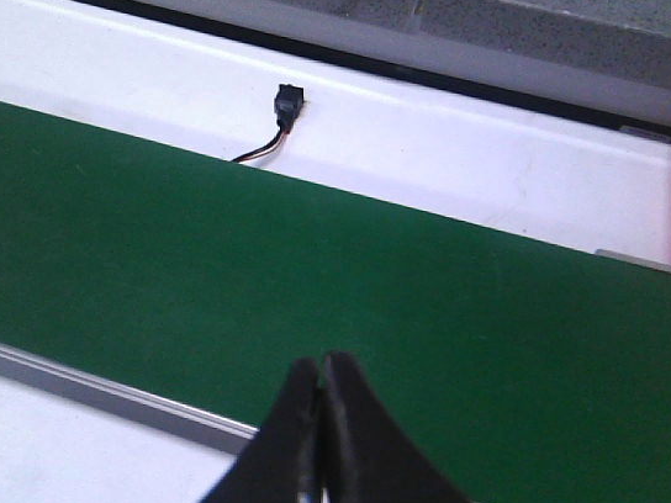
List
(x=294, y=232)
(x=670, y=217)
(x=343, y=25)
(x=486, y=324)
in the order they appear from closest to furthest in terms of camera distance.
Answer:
(x=486, y=324) < (x=294, y=232) < (x=670, y=217) < (x=343, y=25)

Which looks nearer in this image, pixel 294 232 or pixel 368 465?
pixel 368 465

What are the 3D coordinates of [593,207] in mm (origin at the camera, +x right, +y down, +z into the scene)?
(183, -31, 440)

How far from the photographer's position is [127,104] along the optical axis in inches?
19.05

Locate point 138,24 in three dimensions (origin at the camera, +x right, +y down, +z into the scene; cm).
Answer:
(-17.5, -20.2, 53.3)

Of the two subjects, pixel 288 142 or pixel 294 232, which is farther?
pixel 288 142

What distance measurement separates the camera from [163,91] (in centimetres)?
49.2

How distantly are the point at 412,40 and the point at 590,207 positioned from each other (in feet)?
0.596

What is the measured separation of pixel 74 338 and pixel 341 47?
0.321 meters

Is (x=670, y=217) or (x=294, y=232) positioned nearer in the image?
(x=294, y=232)

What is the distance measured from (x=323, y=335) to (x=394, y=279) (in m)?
0.050

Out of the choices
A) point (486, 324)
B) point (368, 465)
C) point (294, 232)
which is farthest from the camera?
point (294, 232)

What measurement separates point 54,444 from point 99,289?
9.9 cm

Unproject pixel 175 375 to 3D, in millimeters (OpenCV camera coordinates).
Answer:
(-79, 61, 299)

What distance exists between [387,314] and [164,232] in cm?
13.4

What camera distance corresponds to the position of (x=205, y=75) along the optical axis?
0.502 m

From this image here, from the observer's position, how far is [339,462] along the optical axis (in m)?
0.082

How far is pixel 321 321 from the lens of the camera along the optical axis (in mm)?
316

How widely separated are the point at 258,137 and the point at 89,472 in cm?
26.0

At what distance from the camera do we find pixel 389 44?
48.4 cm

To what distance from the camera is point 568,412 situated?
295 millimetres

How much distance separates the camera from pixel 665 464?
0.283 meters

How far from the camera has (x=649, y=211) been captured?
17.30 inches
